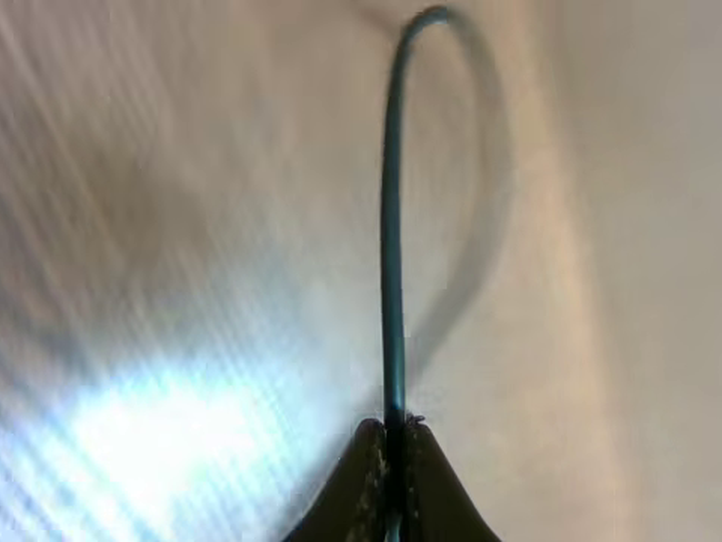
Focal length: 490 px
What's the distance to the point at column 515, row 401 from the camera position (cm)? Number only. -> 26.3
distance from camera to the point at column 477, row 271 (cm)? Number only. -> 24.3
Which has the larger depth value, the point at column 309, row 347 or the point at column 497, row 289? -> point at column 497, row 289
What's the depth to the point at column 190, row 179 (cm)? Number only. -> 17.4
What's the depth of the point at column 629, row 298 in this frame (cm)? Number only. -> 28.4
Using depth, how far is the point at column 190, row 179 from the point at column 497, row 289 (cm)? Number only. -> 15.6
